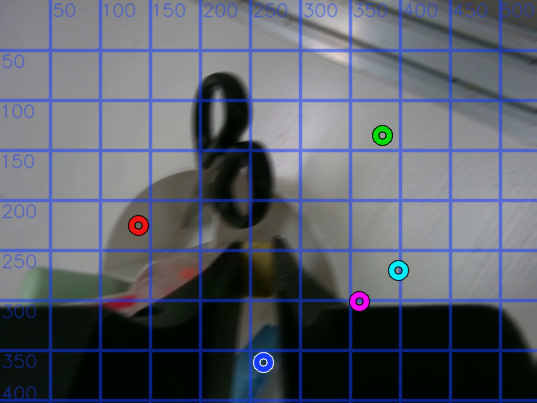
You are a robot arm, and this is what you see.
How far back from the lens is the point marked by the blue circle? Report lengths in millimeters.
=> 189
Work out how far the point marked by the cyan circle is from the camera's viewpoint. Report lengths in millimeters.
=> 235
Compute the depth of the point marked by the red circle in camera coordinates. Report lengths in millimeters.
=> 205
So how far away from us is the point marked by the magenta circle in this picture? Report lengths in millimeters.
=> 245
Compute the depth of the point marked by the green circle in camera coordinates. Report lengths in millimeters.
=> 235
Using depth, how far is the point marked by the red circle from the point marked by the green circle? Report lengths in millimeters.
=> 175
